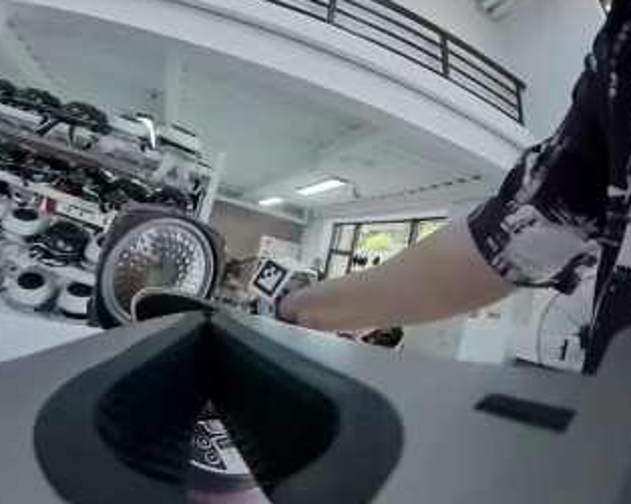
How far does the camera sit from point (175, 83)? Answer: 2364 millimetres or so.
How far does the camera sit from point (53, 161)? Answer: 1413 millimetres or so.
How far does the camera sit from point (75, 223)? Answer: 1546 millimetres or so.
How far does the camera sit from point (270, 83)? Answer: 1919 millimetres or so.
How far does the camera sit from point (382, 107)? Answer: 2164 millimetres or so.
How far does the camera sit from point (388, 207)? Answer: 5386 millimetres or so.
